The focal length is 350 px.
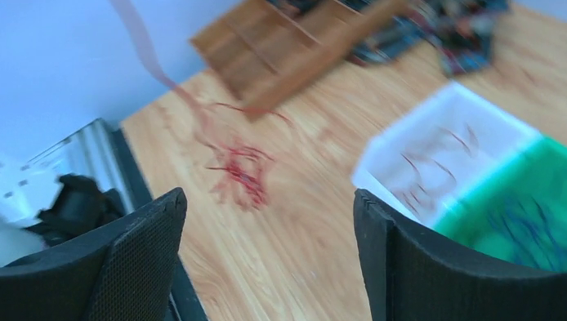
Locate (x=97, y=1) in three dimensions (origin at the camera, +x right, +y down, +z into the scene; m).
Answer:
(-0.323, -0.277, 0.599)

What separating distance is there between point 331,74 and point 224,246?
0.35 meters

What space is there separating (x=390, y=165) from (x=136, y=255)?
42.1 centimetres

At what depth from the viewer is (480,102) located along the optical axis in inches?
16.64

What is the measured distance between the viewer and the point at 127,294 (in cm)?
9.4

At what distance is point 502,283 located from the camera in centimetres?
4.9

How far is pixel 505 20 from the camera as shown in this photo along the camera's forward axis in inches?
23.18

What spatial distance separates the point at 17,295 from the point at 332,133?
517 mm

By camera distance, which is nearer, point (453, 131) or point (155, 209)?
point (155, 209)

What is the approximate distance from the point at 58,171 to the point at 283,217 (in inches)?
18.52

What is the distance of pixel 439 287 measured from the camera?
69mm

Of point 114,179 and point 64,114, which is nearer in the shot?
point 114,179

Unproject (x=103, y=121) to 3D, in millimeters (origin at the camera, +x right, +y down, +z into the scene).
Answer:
(-380, -83, 735)

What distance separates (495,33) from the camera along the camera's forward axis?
1.897 feet

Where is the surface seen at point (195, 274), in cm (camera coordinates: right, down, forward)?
(-12.0, 15.6, 48.2)

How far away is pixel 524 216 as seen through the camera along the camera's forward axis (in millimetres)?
406

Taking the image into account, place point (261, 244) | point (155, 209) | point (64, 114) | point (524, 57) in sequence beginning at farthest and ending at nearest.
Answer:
point (64, 114) → point (524, 57) → point (261, 244) → point (155, 209)

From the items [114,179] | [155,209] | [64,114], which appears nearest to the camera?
[155,209]

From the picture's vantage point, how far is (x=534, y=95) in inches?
19.49

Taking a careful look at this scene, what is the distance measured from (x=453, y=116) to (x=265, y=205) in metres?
0.29

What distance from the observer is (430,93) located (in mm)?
547

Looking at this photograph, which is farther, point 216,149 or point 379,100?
point 216,149

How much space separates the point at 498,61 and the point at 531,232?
28.8cm
